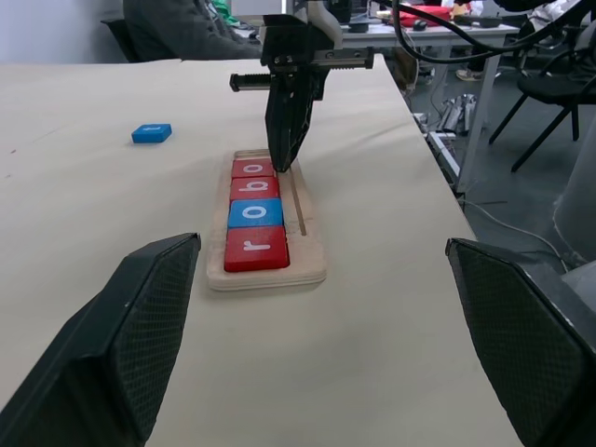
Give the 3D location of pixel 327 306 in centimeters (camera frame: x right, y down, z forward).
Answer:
(1.5, 4.0, 18.3)

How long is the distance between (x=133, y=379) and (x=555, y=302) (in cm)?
7.5

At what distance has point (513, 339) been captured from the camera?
7.1cm

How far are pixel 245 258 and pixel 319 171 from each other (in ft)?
0.457

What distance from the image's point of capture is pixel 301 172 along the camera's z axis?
0.962ft

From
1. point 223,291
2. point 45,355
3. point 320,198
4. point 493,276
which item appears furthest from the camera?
point 320,198

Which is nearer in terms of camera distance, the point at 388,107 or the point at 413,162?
the point at 413,162

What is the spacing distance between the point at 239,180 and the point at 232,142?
11.4cm

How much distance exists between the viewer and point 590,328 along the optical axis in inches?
2.31

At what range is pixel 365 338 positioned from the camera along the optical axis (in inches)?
6.51

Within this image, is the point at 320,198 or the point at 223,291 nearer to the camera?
the point at 223,291

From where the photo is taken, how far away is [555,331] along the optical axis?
62 millimetres

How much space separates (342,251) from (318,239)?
0.016m

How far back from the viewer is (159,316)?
0.240ft

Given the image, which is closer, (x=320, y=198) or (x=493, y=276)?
(x=493, y=276)

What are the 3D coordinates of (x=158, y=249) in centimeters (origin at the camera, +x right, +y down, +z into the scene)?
(-3.1, 0.5, 8.1)

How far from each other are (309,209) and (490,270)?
17.4cm

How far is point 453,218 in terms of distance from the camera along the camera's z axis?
25.3cm

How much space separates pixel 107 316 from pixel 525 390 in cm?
7.7

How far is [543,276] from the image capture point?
0.228 ft

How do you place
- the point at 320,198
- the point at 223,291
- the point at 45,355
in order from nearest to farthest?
the point at 45,355 → the point at 223,291 → the point at 320,198

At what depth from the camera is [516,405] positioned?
71mm

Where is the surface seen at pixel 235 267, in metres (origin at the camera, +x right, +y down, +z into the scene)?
(-0.033, 0.022, 0.194)
